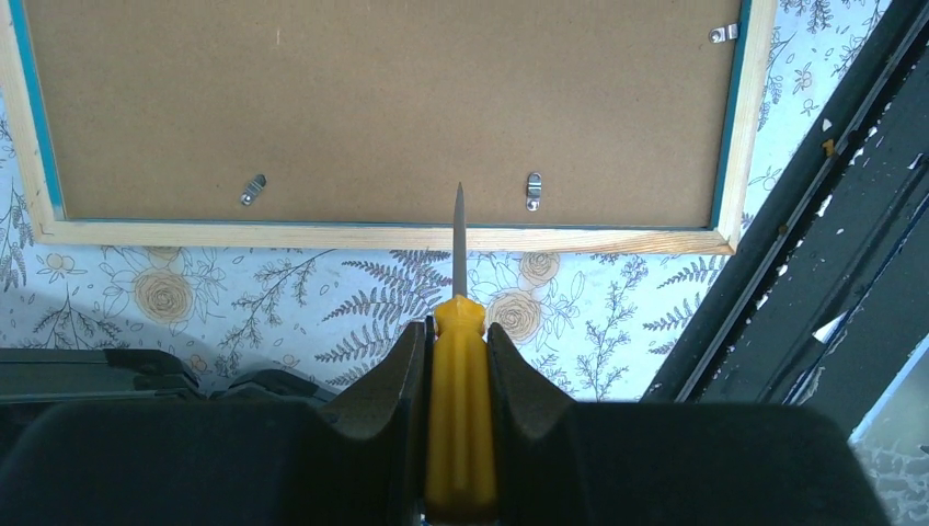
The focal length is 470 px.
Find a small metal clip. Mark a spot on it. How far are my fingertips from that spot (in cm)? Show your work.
Where the fingertips would meet: at (459, 327), depth ≈ 14.9 cm
Small metal clip: at (534, 185), depth ≈ 29.2 cm
Ahead = object depth − fingertip depth = 29.2 − 14.9 = 14.3 cm
Right of the fingertips ≈ 4.4 cm
Down from the fingertips ≈ -7.0 cm
Total distance = √(ahead² + right² + down²) = √(14.3² + 4.4² + (-7.0)²) = 16.5 cm
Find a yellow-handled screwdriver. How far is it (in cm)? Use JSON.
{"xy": [459, 498], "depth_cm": 8.2}
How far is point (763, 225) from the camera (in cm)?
31.2
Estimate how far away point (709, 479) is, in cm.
3.1
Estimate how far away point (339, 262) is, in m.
0.312
